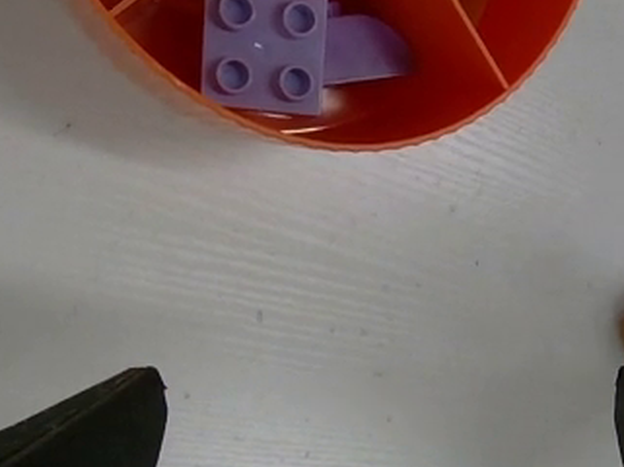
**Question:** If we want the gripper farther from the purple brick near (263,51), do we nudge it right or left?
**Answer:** Right

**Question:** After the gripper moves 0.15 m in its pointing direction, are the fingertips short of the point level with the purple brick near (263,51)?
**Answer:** No

